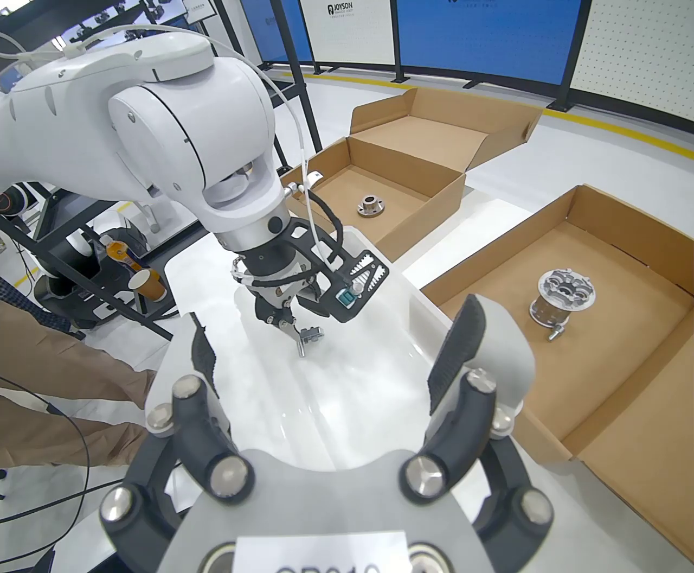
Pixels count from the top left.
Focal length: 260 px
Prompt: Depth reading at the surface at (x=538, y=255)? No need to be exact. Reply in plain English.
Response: Seen from the camera, the surface at (x=538, y=255) lies at a depth of 38 centimetres.

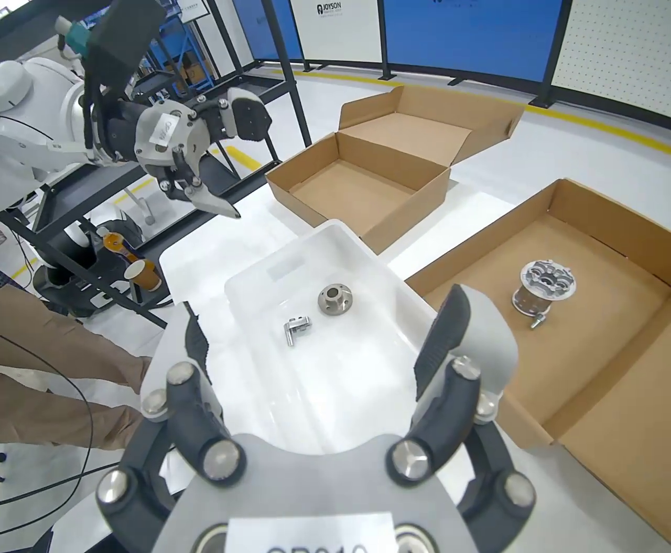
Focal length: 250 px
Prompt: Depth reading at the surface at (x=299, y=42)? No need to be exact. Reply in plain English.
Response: Seen from the camera, the surface at (x=299, y=42) lies at a depth of 268 centimetres.

